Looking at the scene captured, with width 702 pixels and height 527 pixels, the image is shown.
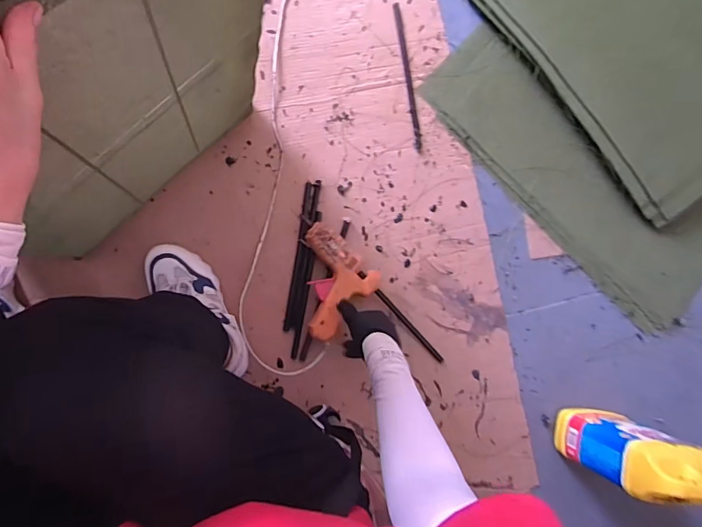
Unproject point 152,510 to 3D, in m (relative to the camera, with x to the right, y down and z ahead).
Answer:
(-0.195, 0.242, 0.436)

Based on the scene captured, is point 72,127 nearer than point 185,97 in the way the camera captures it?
Yes

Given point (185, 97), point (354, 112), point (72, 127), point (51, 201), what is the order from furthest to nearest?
point (354, 112) > point (185, 97) > point (51, 201) > point (72, 127)

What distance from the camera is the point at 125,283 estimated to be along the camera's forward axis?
2.516 ft

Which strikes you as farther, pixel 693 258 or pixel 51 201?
pixel 693 258

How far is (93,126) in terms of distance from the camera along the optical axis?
0.403 metres

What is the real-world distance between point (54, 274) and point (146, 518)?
471mm

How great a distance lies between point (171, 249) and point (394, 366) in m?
0.400

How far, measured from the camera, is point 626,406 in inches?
40.26

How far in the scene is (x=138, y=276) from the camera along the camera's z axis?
771 millimetres

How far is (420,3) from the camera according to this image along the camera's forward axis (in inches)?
34.28

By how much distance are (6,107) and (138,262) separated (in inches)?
23.42

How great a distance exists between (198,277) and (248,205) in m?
0.159

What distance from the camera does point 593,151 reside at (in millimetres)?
923

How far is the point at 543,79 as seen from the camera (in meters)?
0.905

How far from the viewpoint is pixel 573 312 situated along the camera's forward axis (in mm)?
967

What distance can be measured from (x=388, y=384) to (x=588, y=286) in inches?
22.59

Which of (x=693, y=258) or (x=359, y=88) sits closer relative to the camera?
(x=359, y=88)

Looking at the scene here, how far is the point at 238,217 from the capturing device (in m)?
0.795

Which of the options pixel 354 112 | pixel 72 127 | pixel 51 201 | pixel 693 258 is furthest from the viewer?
pixel 693 258

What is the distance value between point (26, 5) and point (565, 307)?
3.183 ft

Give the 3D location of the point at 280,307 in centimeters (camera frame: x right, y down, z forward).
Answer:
(-12.8, 7.9, 81.4)

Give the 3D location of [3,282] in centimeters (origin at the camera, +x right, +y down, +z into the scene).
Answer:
(-19.6, 1.1, 24.3)
